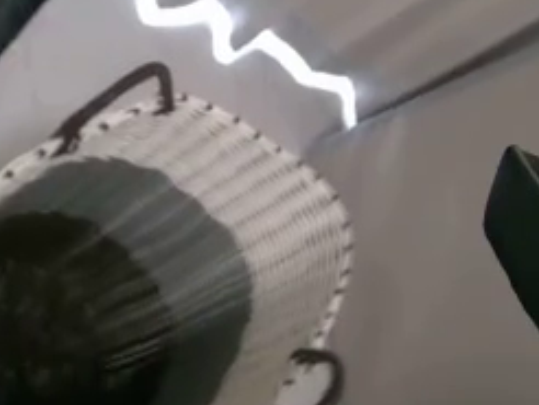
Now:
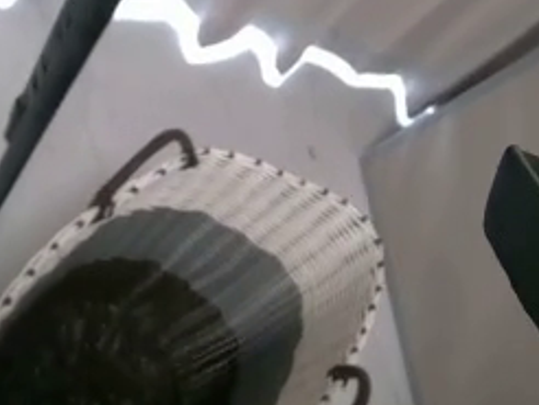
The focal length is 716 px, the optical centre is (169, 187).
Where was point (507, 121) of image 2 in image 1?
[460, 129]
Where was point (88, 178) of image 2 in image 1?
[29, 127]
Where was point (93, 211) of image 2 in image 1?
[55, 142]
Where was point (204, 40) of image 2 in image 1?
[163, 1]
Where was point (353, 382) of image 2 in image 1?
[324, 366]
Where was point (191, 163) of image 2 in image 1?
[167, 108]
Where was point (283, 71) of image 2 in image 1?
[236, 49]
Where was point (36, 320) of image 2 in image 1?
out of view
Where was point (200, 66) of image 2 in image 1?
[154, 29]
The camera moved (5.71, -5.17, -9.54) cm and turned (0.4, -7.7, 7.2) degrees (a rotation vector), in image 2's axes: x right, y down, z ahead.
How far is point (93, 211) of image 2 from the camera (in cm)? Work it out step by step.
Same point in image 1: (55, 142)
Lens distortion: small
Without the rotation = (55, 142) rotated by (-0.4, 7.7, -7.2) degrees = (148, 156)
Shift in x = 148 - 93 = 55 px
Pixels from centre = 148 - 169 = -21 px
Depth = (focal length * move right - pixels from centre * move ahead) / shift = (716 * 5.71 - (-21) * (-9.54)) / 55 = (4088.36 - 200.34) / 55 = 3888.02 / 55 = 70.7 cm
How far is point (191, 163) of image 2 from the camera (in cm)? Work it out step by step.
Same point in image 1: (167, 108)
Lens distortion: small
Without the rotation = (167, 108) rotated by (-0.4, 7.7, -7.2) degrees = (254, 107)
Shift in x = 254 - 191 = 63 px
Pixels from centre = 254 - 169 = 85 px
Depth = (focal length * move right - pixels from centre * move ahead) / shift = (716 * 5.71 - 85 * (-9.54)) / 63 = (4088.36 - (-810.9)) / 63 = 4899.26 / 63 = 77.8 cm
